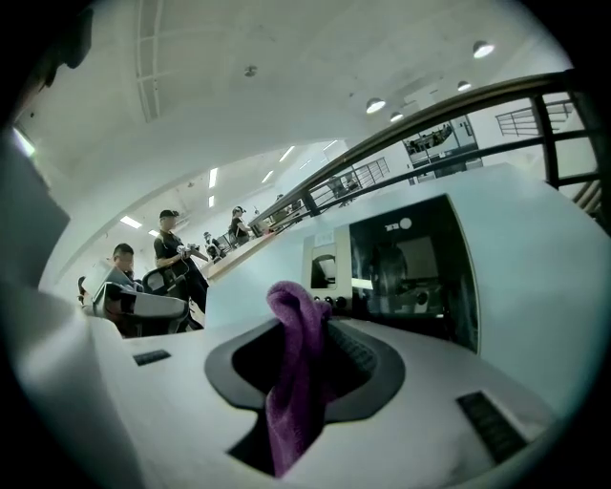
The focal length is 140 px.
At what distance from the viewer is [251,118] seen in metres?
2.205

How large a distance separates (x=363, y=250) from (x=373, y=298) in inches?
1.69

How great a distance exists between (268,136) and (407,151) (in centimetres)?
620.1

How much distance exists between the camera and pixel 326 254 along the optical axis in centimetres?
15.5

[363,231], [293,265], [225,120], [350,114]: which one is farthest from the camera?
[350,114]

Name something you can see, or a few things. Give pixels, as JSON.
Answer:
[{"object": "cloth", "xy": [293, 372]}]

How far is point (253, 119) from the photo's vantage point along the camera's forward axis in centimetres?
223.4

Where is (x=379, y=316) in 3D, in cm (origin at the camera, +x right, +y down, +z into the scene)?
(5.6, 5.9, 9.9)

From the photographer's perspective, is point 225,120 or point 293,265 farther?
point 225,120

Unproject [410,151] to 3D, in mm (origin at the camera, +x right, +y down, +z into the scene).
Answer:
(4656, -4119, 5115)

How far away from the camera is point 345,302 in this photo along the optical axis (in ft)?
0.407

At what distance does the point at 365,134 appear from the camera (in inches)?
189.96

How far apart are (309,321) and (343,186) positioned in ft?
15.914

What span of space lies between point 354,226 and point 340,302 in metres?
0.075

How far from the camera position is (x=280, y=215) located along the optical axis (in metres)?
3.116

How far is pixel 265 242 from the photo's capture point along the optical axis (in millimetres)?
1489

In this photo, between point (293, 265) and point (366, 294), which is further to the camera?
point (293, 265)

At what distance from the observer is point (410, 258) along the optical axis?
0.312 ft
